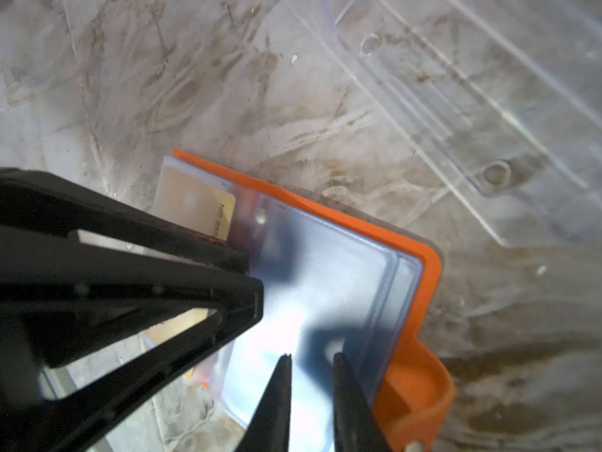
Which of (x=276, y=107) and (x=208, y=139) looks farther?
(x=208, y=139)

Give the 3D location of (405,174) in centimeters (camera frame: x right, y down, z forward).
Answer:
(3.8, -1.7, 8.8)

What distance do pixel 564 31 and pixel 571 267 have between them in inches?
2.44

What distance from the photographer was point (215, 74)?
13.5 centimetres

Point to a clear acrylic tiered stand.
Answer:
(503, 117)

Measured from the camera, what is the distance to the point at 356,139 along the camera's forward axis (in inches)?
3.82

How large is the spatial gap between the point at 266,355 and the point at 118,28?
224 mm

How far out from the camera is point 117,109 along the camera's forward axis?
0.600 feet

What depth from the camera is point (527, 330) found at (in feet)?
0.235

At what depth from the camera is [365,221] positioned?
96 millimetres

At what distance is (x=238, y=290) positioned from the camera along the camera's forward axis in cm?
8.3

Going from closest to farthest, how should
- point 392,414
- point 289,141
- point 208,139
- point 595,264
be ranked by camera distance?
point 595,264 < point 392,414 < point 289,141 < point 208,139

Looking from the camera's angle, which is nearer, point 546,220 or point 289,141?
point 546,220

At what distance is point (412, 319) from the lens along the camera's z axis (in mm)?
86

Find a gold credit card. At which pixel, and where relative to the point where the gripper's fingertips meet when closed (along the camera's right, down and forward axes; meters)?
[195,204], offset (-0.053, -0.059, 0.027)

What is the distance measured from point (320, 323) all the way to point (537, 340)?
0.068 metres

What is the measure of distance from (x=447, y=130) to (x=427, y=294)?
0.052m

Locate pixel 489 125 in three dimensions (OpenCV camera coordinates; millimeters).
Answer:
(59, -29, 76)

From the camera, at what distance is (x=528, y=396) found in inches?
2.83
